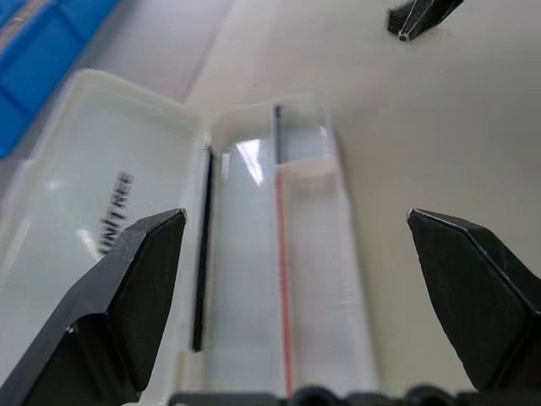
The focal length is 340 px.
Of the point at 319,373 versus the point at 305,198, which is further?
the point at 305,198

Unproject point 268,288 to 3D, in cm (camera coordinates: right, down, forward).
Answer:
(0.0, 4.2, 16.7)

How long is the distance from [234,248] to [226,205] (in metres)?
0.031

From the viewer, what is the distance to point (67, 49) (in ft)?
1.241

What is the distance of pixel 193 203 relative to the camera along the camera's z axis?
7.71 inches

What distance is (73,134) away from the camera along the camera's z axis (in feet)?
0.598

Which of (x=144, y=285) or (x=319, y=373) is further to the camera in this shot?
(x=319, y=373)

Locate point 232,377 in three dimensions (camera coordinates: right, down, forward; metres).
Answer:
(-0.016, 0.077, 0.148)

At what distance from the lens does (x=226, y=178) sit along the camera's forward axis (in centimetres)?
21.6

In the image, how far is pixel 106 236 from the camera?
167 millimetres

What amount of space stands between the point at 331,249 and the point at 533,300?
11.7 centimetres

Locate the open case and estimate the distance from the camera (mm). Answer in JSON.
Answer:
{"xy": [279, 254], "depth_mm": 178}

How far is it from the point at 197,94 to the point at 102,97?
0.105m

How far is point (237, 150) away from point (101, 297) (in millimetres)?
174

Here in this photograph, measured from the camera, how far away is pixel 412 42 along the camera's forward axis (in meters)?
0.258

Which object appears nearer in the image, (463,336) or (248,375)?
(463,336)

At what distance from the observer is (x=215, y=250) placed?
0.614 ft

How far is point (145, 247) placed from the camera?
74 mm
